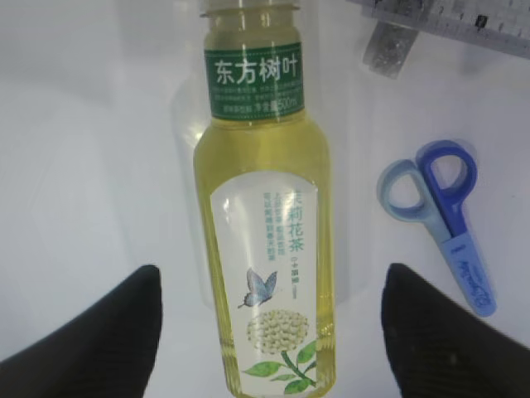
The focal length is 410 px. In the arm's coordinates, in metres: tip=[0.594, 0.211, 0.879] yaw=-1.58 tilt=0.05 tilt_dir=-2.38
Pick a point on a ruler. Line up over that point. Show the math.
Ruler: at (492, 24)
Where the gripper would land: (267, 218)
Offset right in the picture ≈ 0.109 m
Offset up in the picture ≈ 0.071 m
Picture right, in the arm's axes = (cos(yaw), sin(yaw)) = (cos(-1.58), sin(-1.58)) = (-0.009, -1.000)
Picture up, in the arm's axes = (-sin(yaw), cos(yaw)) = (1.000, -0.009)
Move = offset right * picture right + offset up * picture up = 0.109 * (-0.009, -1.000) + 0.071 * (1.000, -0.009) = (0.070, -0.110) m
Target = tip + move = (0.594, 0.211) + (0.070, -0.110) = (0.664, 0.101) m
Distance to move = sqrt(0.070^2 + (-0.110)^2) = 0.130 m
Lined up to begin with (within 0.02 m)? 0.130 >= 0.02, so no
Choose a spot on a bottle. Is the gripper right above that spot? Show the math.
Bottle: at (262, 153)
Where the gripper would land: (267, 218)
Offset right in the picture ≈ -0.002 m
Offset up in the picture ≈ 0.026 m
Picture right, in the arm's axes = (cos(yaw), sin(yaw)) = (cos(-1.58), sin(-1.58)) = (-0.009, -1.000)
Picture up, in the arm's axes = (-sin(yaw), cos(yaw)) = (1.000, -0.009)
Move = offset right * picture right + offset up * picture up = -0.002 * (-0.009, -1.000) + 0.026 * (1.000, -0.009) = (0.026, 0.002) m
Target = tip + move = (0.594, 0.211) + (0.026, 0.002) = (0.620, 0.213) m
Distance to move = sqrt(0.026^2 + 0.002^2) = 0.026 m
Lined up (within 0.02 m)? 0.026 >= 0.02, so no
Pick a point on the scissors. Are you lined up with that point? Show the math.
Scissors: at (439, 209)
Where the gripper would land: (267, 218)
Offset right in the picture ≈ 0.098 m
Offset up in the picture ≈ -0.025 m (as if seen from straight overhead; perspective puts the point's pixel above the landing spot)
Picture right, in the arm's axes = (cos(yaw), sin(yaw)) = (cos(-1.58), sin(-1.58)) = (-0.009, -1.000)
Picture up, in the arm's axes = (-sin(yaw), cos(yaw)) = (1.000, -0.009)
Move = offset right * picture right + offset up * picture up = 0.098 * (-0.009, -1.000) + (-0.025) * (1.000, -0.009) = (-0.026, -0.098) m
Target = tip + move = (0.594, 0.211) + (-0.026, -0.098) = (0.568, 0.113) m
Distance to move = sqrt((-0.026)^2 + (-0.098)^2) = 0.101 m
Lined up (within 0.02 m)? 0.101 >= 0.02, so no
